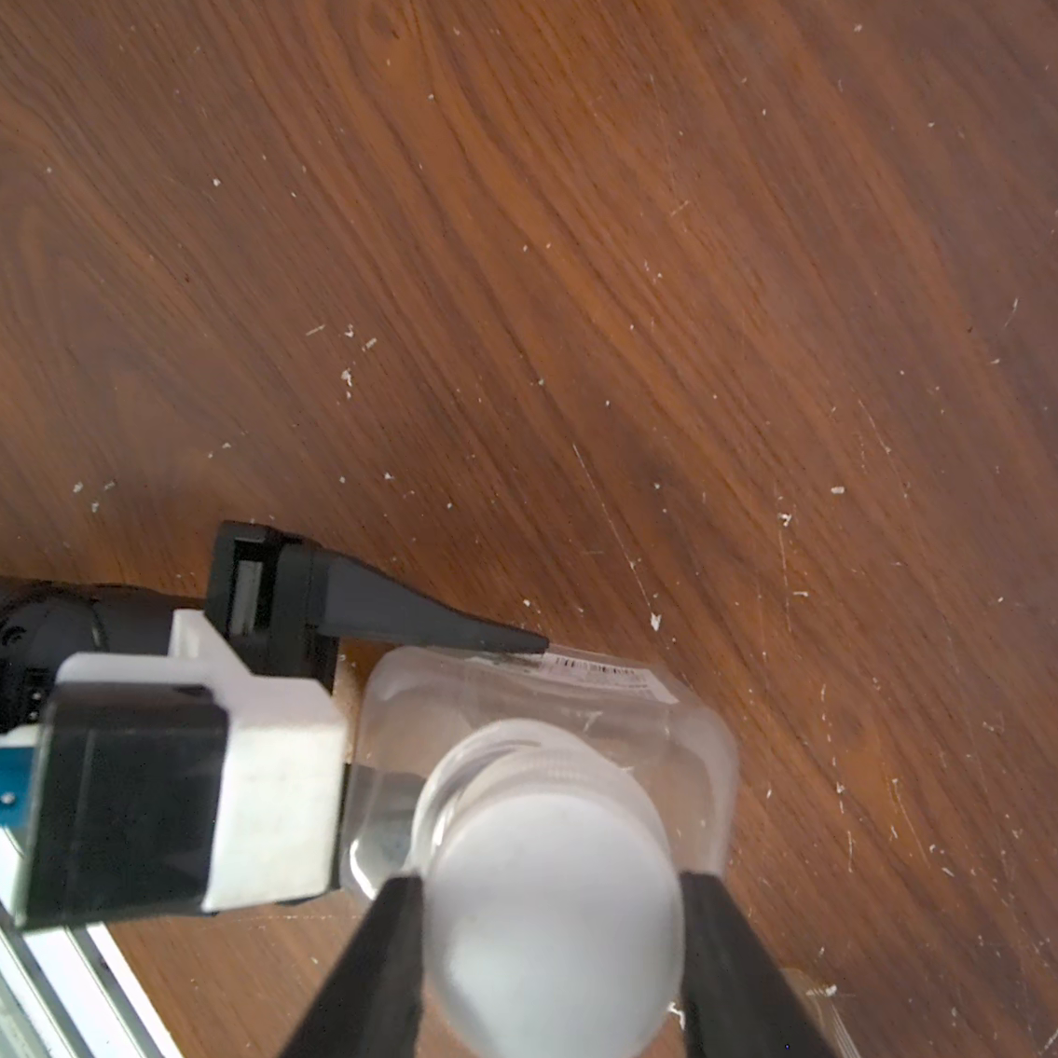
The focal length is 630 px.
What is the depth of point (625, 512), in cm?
26.7
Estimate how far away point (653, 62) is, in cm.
26.7
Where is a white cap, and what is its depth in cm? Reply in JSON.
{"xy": [540, 843], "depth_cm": 8.7}
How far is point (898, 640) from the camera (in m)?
0.26
